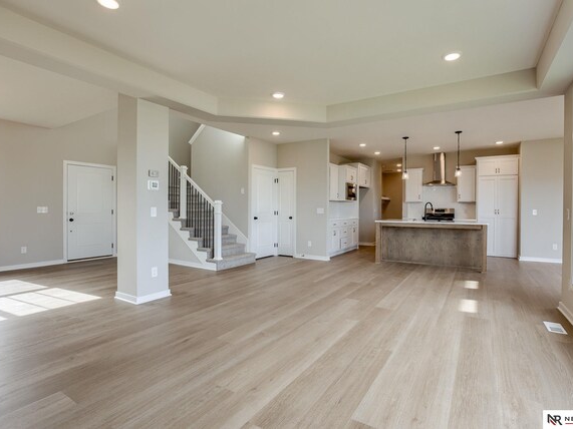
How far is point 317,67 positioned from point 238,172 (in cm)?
356

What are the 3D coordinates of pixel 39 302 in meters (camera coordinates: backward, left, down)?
(-3.86, 3.07, 1.09)

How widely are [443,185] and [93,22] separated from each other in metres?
8.18

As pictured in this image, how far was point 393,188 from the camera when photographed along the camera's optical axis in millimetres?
12567

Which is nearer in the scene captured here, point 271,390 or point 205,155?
point 271,390

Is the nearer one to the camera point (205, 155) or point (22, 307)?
point (22, 307)

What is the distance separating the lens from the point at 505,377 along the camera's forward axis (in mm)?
2078

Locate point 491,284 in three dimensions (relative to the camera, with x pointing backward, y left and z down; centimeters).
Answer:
(-464, -319, 108)

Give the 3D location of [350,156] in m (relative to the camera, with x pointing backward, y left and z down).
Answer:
(-9.21, -1.97, -1.76)

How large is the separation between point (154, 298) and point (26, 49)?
2888 millimetres

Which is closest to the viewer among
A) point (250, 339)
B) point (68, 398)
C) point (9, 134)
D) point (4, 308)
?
point (68, 398)

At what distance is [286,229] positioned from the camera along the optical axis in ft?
23.9

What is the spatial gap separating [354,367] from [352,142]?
18.8ft

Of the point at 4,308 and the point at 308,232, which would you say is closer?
the point at 4,308

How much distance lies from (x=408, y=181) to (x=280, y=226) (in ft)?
13.5

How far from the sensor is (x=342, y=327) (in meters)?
3.00

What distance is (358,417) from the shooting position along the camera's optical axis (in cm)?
170

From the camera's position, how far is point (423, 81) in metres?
4.09

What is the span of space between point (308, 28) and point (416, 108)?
7.47 feet

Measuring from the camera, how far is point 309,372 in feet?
7.17

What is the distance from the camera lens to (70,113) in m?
5.38

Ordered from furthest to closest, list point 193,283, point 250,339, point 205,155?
point 205,155 → point 193,283 → point 250,339

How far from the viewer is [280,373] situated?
2176 millimetres
